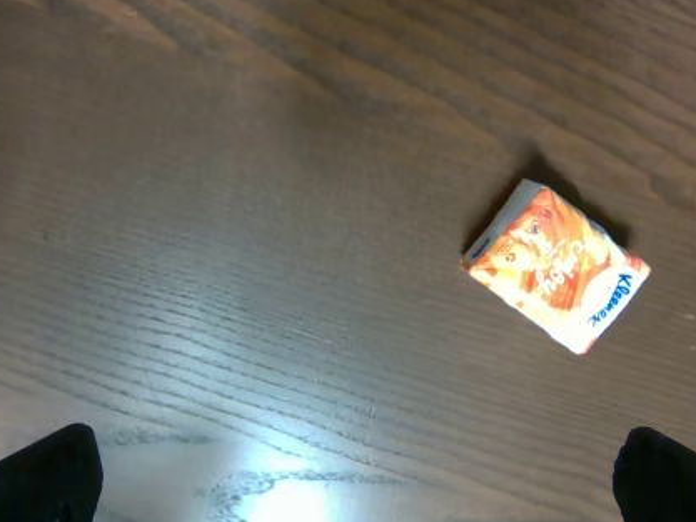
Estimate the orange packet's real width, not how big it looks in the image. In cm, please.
Probably around 5.2 cm.
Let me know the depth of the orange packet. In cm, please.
24.7 cm.
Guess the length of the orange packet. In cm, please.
Somewhere around 7.3 cm.
